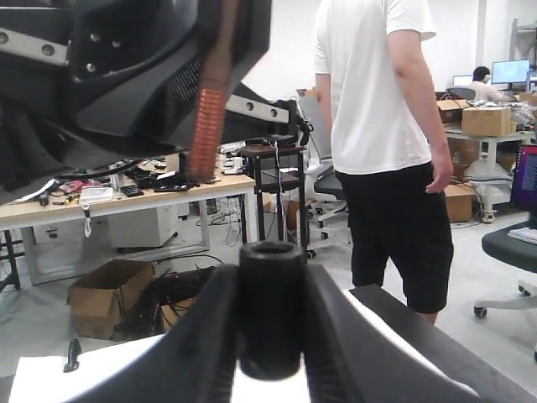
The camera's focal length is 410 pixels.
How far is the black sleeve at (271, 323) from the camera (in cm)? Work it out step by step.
Actual size: about 3.4 cm
Endpoints: (271, 242), (271, 379)
Size in pixels = 379 - 242 = 137 px
Distance from the camera = focal length * actual size / size in pixels = 410 * 3.4 / 137 = 10.2 cm
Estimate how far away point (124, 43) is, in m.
0.14
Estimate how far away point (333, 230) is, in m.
3.00
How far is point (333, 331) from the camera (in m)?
0.08
